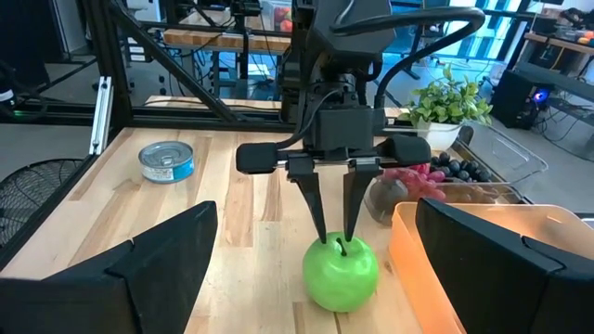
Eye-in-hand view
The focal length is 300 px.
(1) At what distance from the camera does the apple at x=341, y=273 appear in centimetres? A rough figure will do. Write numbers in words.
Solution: twenty-nine centimetres
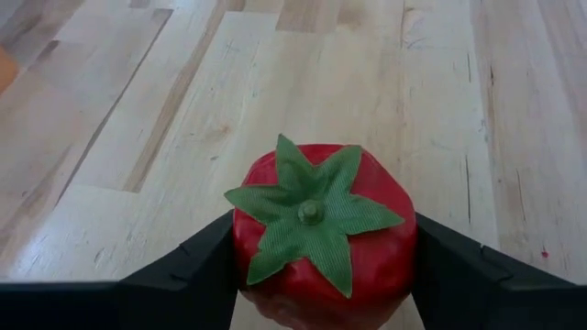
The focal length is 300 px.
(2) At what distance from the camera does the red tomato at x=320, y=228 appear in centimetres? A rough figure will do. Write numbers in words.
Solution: eight centimetres
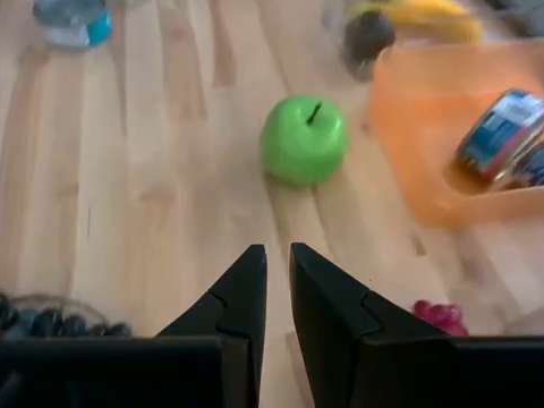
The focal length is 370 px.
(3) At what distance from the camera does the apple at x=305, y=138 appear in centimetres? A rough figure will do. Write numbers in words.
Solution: thirty-one centimetres
